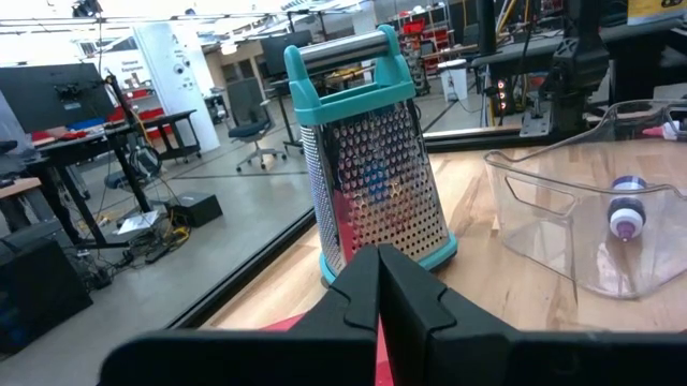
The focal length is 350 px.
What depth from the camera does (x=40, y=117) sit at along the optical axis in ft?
7.163

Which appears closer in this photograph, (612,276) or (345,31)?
(612,276)

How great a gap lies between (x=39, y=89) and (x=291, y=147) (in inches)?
112.21

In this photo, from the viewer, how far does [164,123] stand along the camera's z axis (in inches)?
166.28

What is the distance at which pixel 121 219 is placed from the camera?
3309 mm

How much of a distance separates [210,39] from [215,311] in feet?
18.056

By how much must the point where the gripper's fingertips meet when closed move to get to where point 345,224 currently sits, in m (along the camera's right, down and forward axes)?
(-0.011, 0.008, 0.226)

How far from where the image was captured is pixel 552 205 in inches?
11.79

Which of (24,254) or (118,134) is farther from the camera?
(118,134)

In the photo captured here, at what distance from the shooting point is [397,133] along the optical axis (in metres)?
0.330

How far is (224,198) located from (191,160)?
7.228 ft

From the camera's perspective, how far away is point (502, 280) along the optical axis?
0.338 meters

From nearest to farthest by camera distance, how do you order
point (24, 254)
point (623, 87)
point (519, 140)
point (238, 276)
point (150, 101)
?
1. point (238, 276)
2. point (519, 140)
3. point (623, 87)
4. point (24, 254)
5. point (150, 101)

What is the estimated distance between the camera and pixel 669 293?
0.922ft

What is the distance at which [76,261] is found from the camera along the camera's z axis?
7.699 ft

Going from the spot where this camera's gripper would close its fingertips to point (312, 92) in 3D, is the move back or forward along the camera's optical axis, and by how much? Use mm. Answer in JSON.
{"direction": "forward", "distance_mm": 194}

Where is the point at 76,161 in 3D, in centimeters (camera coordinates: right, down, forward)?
(-195.9, -25.3, 249.8)

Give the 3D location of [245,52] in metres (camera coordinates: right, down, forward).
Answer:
(-1.503, -2.146, 5.145)

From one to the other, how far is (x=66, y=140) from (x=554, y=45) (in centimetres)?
309.3

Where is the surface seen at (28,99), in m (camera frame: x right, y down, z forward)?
(-1.984, -0.606, 2.147)

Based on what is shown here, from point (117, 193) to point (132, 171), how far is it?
0.985 metres

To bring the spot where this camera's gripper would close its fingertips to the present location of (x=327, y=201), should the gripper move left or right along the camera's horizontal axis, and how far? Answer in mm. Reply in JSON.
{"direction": "left", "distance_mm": 28}

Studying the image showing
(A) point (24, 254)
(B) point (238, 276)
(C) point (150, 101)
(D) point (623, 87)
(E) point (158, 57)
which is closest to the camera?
(B) point (238, 276)

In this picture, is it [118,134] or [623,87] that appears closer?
[623,87]

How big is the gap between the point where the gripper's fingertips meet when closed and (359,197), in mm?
221

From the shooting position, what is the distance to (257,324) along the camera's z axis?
0.365 meters

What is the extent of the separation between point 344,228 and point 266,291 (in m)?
0.148
